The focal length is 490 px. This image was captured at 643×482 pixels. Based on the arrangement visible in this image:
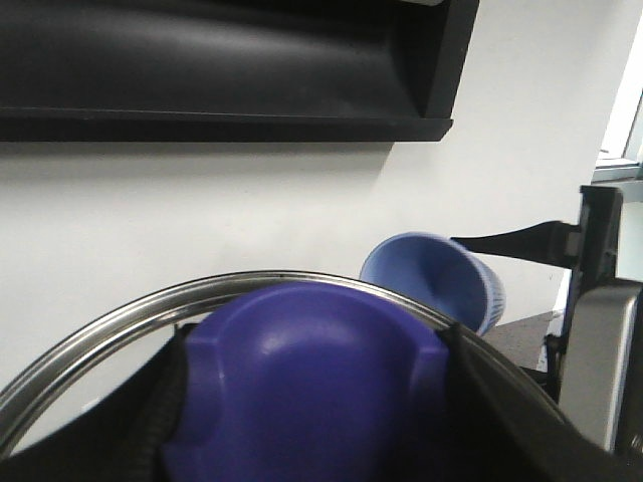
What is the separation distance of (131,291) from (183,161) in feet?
0.413

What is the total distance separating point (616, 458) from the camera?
0.069 meters

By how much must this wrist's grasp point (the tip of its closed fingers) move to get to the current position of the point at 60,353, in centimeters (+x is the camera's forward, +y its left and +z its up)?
(3.5, 7.9, -0.7)

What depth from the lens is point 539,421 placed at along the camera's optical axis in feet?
0.270

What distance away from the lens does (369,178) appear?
0.528m

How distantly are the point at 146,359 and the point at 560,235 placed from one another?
24.4cm

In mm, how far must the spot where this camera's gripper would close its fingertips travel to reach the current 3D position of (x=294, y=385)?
13

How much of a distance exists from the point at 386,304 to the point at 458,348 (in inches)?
0.75

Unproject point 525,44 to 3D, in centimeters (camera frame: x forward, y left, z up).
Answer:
(56.9, -23.2, 20.1)

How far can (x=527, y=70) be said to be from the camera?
586 mm

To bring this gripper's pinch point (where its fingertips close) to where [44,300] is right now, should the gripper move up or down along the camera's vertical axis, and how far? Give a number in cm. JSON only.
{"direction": "down", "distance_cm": 3.2}

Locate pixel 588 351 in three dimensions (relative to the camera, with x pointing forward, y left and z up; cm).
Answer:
(21.6, -11.5, -5.7)

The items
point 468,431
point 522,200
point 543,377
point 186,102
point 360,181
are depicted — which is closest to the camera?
point 468,431

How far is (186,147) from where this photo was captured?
418 mm

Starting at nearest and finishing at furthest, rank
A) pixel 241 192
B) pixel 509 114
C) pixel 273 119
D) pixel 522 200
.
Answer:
pixel 273 119
pixel 241 192
pixel 509 114
pixel 522 200

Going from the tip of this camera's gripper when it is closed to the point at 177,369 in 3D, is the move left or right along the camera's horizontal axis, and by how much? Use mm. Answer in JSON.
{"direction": "left", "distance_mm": 28}

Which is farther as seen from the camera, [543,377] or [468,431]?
[543,377]

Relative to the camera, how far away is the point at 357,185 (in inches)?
20.59

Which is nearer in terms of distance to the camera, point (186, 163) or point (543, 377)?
point (543, 377)

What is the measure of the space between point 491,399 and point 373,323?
0.030m

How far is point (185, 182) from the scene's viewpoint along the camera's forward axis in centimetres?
42.9

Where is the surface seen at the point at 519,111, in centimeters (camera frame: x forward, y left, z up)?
(60.5, -24.0, 13.2)

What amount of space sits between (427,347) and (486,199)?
566mm

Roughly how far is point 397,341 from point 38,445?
0.069 meters

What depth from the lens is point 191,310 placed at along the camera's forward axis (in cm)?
17.0

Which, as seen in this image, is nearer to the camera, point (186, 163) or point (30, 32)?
point (30, 32)

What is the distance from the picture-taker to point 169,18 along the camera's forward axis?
0.345 m
